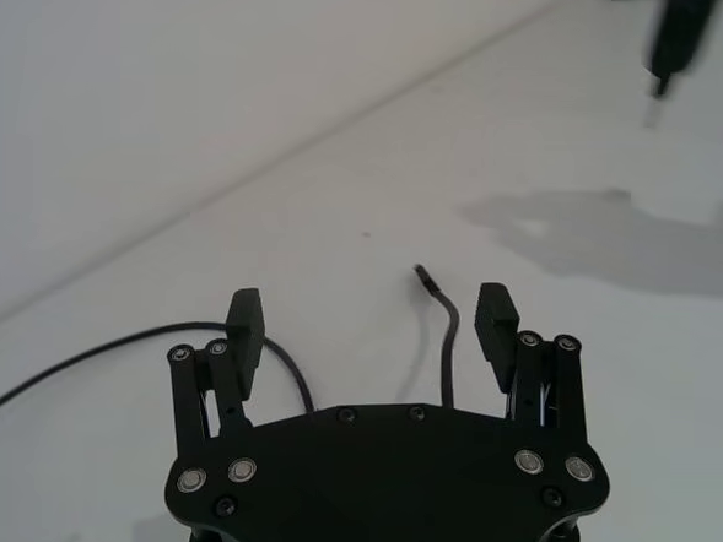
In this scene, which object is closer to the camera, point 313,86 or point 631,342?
point 631,342

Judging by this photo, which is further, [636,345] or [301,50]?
[301,50]

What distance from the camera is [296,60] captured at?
20.10 inches

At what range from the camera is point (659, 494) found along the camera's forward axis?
0.24m

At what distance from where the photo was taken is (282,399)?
33.7cm

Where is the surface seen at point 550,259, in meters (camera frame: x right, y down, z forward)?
(0.147, -0.009, 0.376)

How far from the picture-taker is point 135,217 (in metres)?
0.46

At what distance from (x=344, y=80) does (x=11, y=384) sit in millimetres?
448

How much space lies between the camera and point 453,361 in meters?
0.33

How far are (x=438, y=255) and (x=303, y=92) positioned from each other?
25.5 centimetres

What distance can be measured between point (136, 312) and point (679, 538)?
408mm

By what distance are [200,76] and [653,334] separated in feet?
1.40

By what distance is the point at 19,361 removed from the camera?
40.1 centimetres

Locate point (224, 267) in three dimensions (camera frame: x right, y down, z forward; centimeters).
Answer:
(-12.8, -0.3, 45.0)

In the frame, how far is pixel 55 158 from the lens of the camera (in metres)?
0.39

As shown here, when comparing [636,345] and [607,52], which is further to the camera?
[607,52]

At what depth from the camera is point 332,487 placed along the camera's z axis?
0.10 metres
